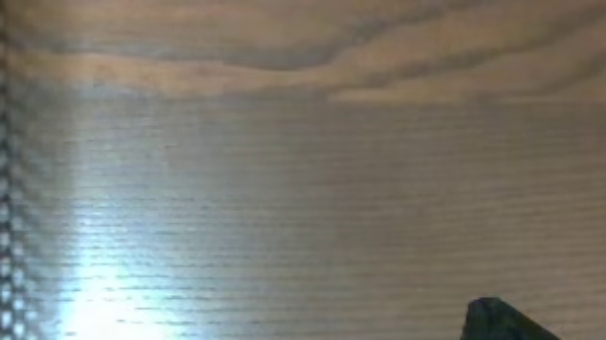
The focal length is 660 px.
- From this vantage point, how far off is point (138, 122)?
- It's roughly 28.9 cm from the lens.
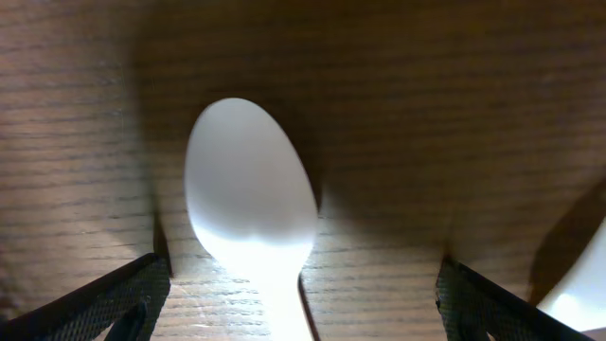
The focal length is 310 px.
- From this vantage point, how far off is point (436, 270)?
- It's roughly 9.5 cm from the lens.
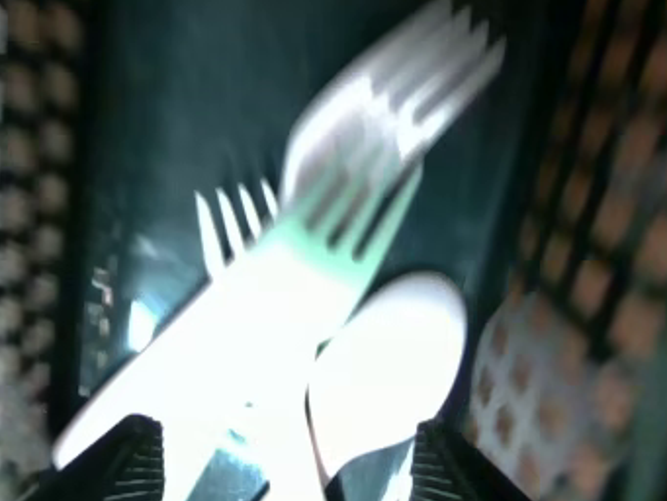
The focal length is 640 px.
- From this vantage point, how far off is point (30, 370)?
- It's roughly 15.8 cm from the lens.
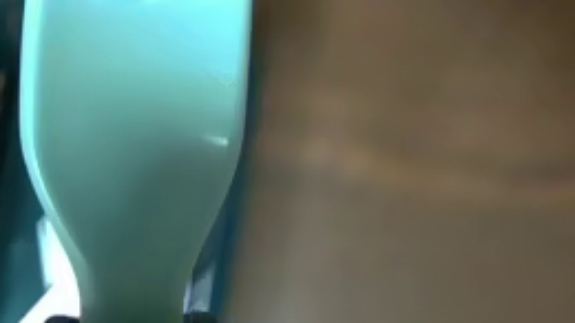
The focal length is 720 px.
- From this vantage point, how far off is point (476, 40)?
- It's roughly 35.5 cm from the lens.
